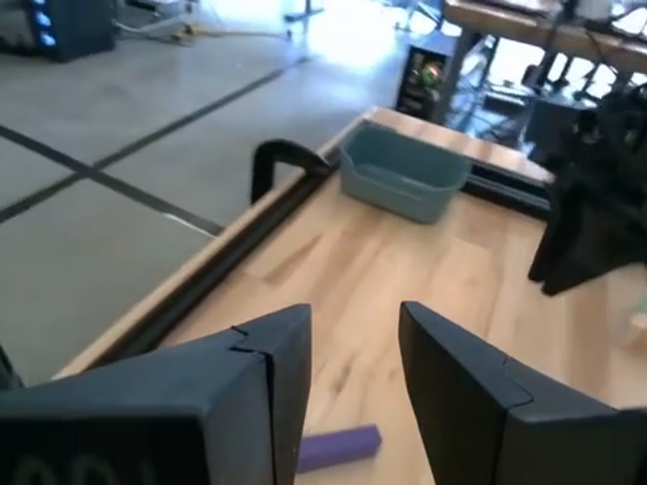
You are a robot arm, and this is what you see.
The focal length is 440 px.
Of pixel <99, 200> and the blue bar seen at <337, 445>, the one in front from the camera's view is the blue bar seen at <337, 445>.
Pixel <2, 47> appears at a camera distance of 292cm.
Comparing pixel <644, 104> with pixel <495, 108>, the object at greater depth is pixel <495, 108>.
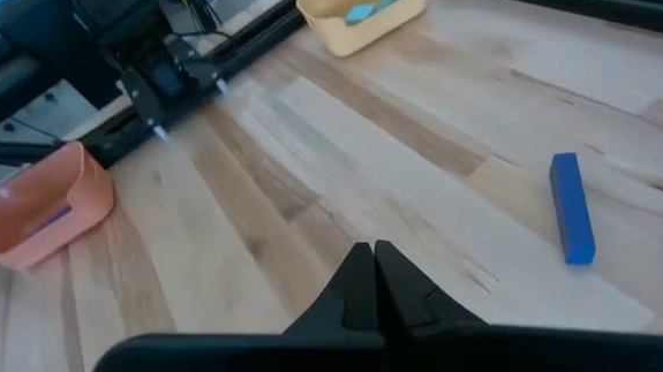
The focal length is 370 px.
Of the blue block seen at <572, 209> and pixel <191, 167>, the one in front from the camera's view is the blue block seen at <572, 209>.
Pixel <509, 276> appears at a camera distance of 25cm.
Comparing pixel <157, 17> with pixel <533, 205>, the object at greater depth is pixel <157, 17>.
